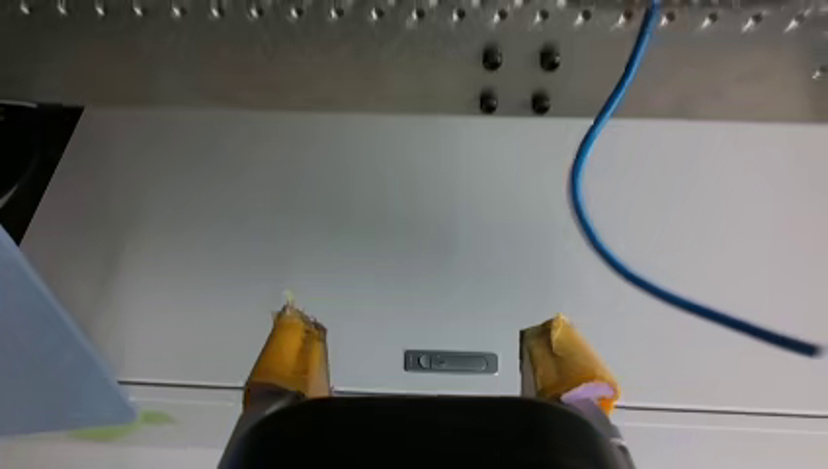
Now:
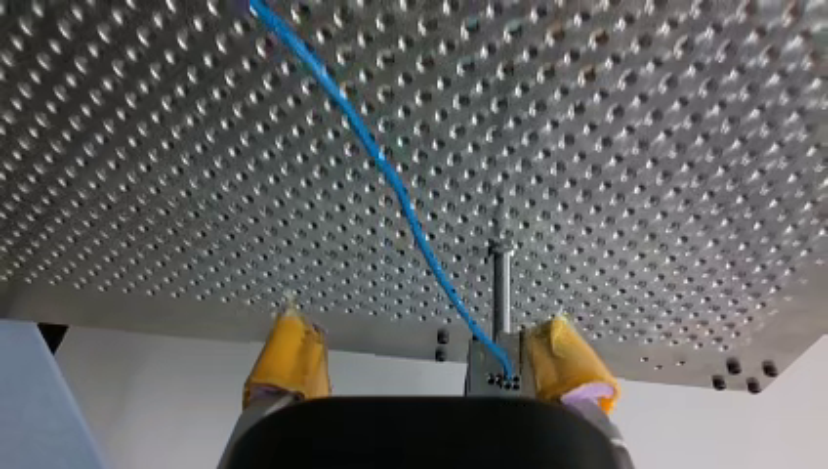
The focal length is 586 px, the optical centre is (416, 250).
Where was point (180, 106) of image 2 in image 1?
out of view
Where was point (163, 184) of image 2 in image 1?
out of view
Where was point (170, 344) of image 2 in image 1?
[159, 210]
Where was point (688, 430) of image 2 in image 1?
[786, 270]
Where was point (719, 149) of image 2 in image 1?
out of view
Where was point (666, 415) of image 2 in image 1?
[759, 254]
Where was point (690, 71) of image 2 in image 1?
out of view
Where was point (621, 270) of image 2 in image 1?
out of view
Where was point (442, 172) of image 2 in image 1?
out of view
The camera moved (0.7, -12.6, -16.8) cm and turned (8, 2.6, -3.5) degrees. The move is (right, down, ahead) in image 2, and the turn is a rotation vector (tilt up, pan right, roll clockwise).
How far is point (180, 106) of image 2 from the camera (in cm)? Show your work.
Match in image 1: out of view, so can't triangulate
Depth by eye: about 32.9 cm
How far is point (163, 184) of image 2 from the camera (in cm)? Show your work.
Match in image 1: out of view, so can't triangulate
Depth by eye: about 37.9 cm
